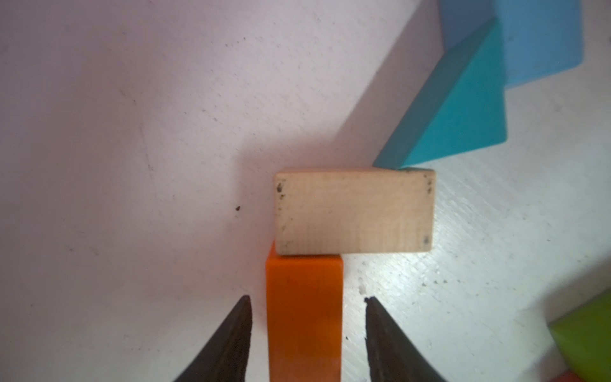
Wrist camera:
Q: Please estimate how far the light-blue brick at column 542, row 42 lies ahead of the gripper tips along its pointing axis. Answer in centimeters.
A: 2 centimeters
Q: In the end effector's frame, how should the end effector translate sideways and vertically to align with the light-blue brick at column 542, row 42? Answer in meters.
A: 0.08 meters to the right, 0.10 meters up
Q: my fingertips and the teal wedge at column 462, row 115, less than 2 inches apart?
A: No
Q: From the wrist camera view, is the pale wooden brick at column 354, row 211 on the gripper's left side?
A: No
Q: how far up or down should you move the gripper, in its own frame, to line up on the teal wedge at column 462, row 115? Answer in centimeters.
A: 8 centimeters up
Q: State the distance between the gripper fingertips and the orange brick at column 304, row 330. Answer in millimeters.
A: 12 millimeters
